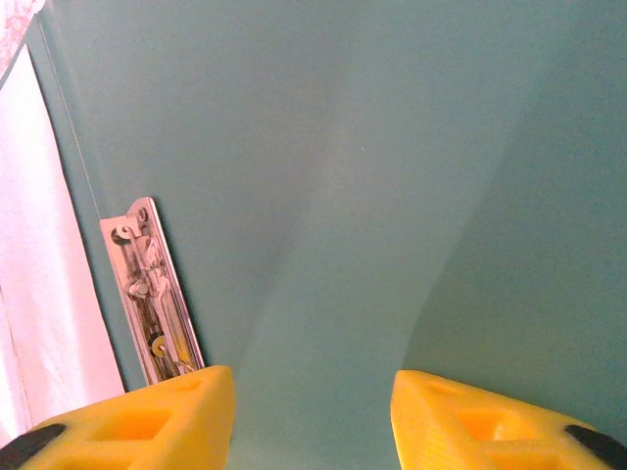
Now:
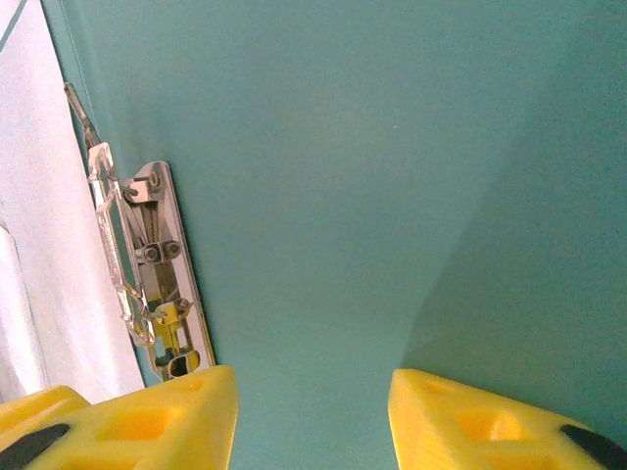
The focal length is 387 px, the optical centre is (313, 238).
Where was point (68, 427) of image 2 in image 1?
on the gripper
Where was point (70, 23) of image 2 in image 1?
[61, 83]
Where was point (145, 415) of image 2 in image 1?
on the gripper
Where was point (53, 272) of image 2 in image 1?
[35, 317]
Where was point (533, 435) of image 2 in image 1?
on the gripper
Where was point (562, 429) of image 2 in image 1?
on the gripper
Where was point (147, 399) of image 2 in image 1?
on the gripper
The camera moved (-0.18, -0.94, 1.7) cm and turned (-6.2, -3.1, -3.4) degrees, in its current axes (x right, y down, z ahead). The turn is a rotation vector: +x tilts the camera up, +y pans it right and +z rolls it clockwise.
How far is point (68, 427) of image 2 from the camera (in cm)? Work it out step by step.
Same point in image 1: it moves with the camera, so can't triangulate
Depth: about 6.3 cm
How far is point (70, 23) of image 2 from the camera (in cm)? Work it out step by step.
Same point in image 1: (61, 83)
Lens distortion: small
Corrected for the turn = (61, 83) rotated by (6.2, 3.1, 3.4) degrees = (89, 24)
Parallax in x = 89 - 70 = 19 px
Pixels from centre = 89 - 313 = -224 px
Depth = (focal length * move right - pixels from centre * move ahead) / parallax = (387 * (-0.18) - (-224) * 1.7) / 19 = (-69.66 - (-380.8)) / 19 = 311.14 / 19 = 16.4 cm
